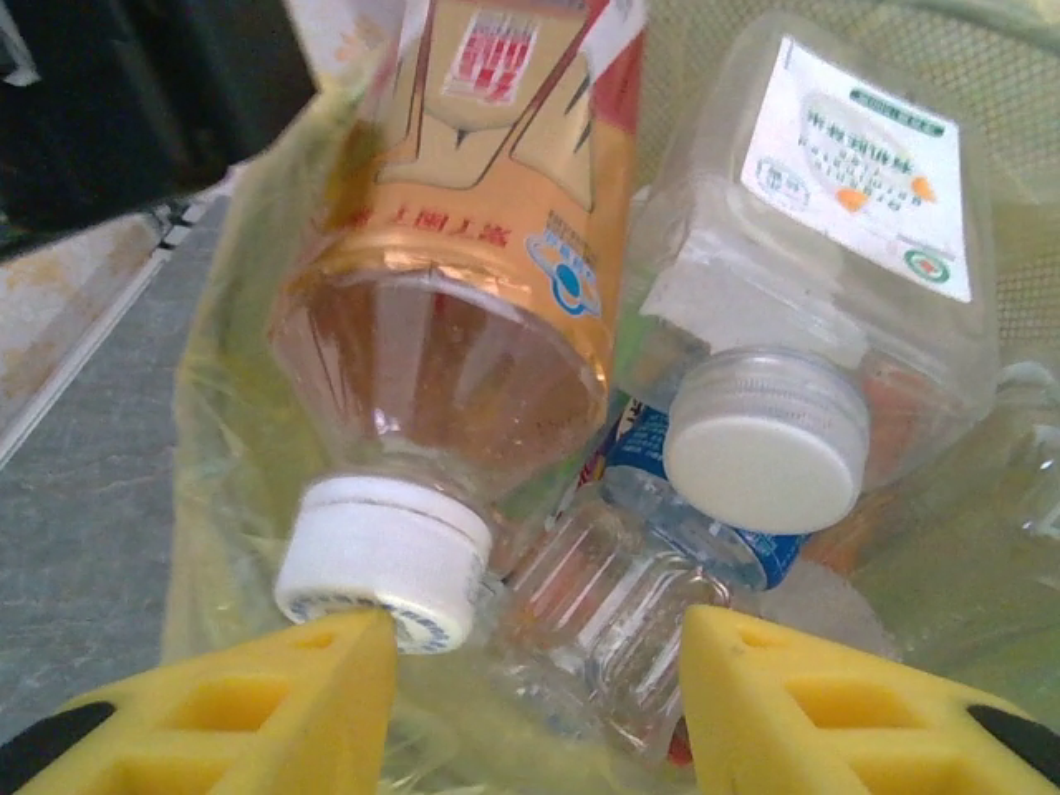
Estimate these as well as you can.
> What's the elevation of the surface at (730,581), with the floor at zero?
8.0 inches
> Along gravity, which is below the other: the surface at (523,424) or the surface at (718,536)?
the surface at (718,536)
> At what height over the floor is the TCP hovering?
11.8 inches
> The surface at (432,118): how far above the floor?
13.0 inches
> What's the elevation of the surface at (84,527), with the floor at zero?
0.0 inches
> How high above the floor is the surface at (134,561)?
0.0 inches
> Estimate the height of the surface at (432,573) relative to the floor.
12.4 inches
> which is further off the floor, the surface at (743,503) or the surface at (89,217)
the surface at (89,217)
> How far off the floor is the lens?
15.6 inches
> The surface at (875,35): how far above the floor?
10.8 inches
